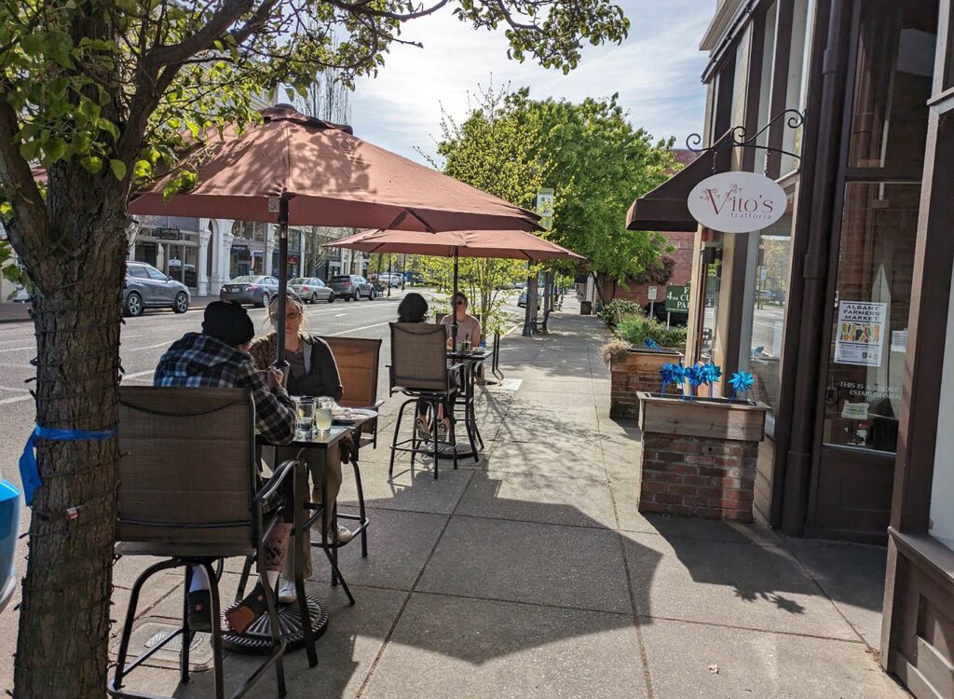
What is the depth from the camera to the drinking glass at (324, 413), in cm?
381.6
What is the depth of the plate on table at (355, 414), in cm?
434.0
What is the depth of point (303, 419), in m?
3.75
